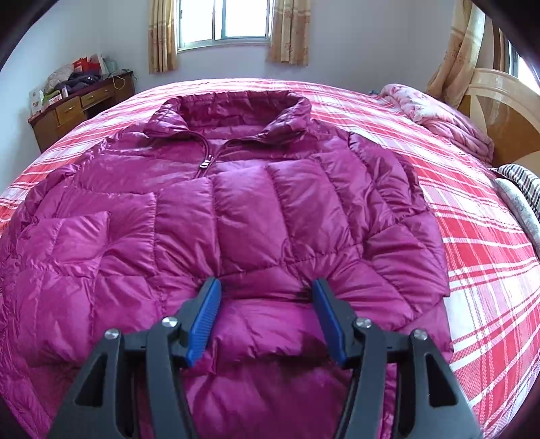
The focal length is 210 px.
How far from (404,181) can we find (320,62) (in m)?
1.99

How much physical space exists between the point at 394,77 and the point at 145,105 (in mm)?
2115

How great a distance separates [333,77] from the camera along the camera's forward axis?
146.7 cm

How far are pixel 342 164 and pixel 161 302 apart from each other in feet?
0.56

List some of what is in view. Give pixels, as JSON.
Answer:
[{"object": "headboard", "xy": [499, 101]}, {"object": "cluttered wooden desk", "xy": [74, 104]}, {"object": "pink floral quilt", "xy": [439, 111]}]

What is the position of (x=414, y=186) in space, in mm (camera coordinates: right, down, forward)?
(143, -41, 153)

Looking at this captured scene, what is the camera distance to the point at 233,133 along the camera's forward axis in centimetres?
25.0

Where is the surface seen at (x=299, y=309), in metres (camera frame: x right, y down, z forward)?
(0.019, 0.041, 0.099)

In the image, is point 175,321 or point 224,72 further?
point 224,72

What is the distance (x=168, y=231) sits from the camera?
4.80 inches

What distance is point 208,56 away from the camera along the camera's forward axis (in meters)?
1.45

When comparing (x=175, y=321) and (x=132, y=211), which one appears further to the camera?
(x=132, y=211)

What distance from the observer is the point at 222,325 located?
0.09 metres

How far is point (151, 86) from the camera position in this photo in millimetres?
1637

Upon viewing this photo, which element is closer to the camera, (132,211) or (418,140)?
(132,211)

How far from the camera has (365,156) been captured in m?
0.18

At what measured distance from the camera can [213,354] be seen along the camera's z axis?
7.7 cm
